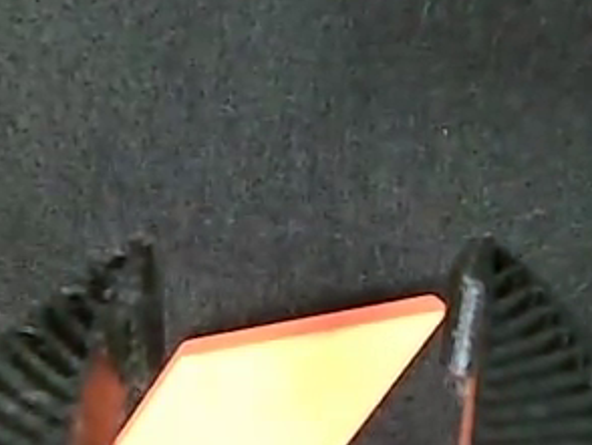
Relative to the camera, the spot at [550, 156] sits at a depth of 163mm.
Relative to the camera, the spot at [568, 218] sits at a depth of 167mm.
Relative to the camera, the orange parallelogram at [272, 397] sits at a depth of 168mm.
Relative to the camera, the spot at [478, 335] sits at a depth of 113mm.
